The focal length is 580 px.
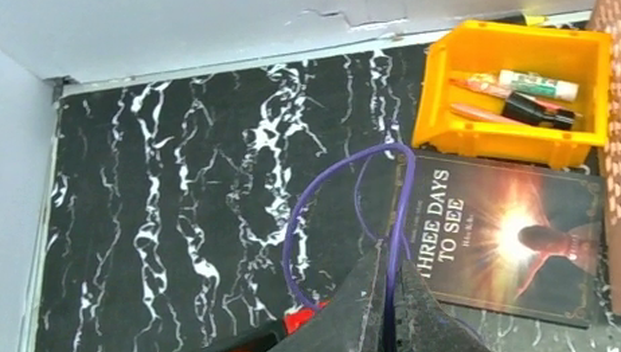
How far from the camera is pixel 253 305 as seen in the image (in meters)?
0.582

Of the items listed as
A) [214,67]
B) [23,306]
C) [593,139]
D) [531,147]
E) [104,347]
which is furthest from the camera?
[214,67]

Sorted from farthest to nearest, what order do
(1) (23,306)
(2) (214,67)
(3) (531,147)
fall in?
1. (2) (214,67)
2. (1) (23,306)
3. (3) (531,147)

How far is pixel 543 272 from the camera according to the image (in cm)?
51.7

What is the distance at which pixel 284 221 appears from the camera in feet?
1.998

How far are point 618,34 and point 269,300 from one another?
0.418m

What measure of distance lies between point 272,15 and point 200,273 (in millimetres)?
286

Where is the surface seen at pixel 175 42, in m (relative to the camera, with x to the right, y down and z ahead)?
(-0.149, -0.151, 0.690)

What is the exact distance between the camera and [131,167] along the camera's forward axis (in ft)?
2.215

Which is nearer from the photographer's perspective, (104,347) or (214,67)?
(104,347)

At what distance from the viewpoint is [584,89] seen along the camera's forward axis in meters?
0.564

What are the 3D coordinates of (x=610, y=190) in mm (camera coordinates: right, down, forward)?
(285, 13, 517)

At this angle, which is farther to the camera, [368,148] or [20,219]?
[20,219]

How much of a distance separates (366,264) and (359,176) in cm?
48.4

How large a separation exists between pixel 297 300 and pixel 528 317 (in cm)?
22.1

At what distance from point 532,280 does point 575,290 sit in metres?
0.040

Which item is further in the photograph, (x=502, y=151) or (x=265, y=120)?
(x=265, y=120)

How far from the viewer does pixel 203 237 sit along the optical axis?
62.3 centimetres

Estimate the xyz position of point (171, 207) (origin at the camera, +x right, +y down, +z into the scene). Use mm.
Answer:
(-144, 34, 645)

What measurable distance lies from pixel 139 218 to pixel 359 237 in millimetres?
240

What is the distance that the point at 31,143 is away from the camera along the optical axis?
71.2 centimetres

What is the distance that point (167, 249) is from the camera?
62.7 cm

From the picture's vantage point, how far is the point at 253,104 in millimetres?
671
